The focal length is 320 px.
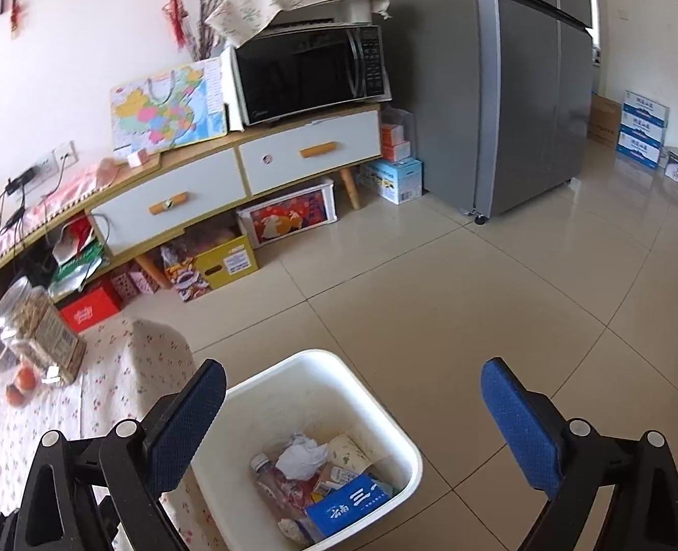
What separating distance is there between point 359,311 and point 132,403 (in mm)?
593

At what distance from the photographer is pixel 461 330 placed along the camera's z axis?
0.706 metres

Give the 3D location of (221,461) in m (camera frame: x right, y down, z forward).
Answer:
(-0.170, 0.263, 0.370)

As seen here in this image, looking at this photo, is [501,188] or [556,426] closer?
[556,426]

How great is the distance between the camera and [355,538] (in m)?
0.392

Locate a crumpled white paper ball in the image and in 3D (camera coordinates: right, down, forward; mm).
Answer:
(301, 458), at (-60, 273, 412)

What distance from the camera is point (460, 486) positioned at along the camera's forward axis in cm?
43.6

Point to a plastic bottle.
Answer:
(266, 476)

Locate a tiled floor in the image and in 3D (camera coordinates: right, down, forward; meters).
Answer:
(483, 299), at (0.379, 0.064, 0.767)

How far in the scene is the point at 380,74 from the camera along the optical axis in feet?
2.764

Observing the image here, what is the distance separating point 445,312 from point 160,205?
84.0 cm

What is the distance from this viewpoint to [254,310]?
854mm

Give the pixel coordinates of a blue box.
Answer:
(348, 501)

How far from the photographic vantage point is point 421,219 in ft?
3.581

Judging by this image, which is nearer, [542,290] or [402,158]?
[542,290]

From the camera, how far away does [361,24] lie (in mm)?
716

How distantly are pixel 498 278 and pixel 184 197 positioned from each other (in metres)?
0.935

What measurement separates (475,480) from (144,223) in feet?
3.388

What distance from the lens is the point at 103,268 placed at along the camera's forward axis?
2.533 ft

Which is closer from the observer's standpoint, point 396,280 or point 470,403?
point 470,403

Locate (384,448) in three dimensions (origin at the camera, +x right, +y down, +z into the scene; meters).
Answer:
(0.056, 0.223, 0.361)
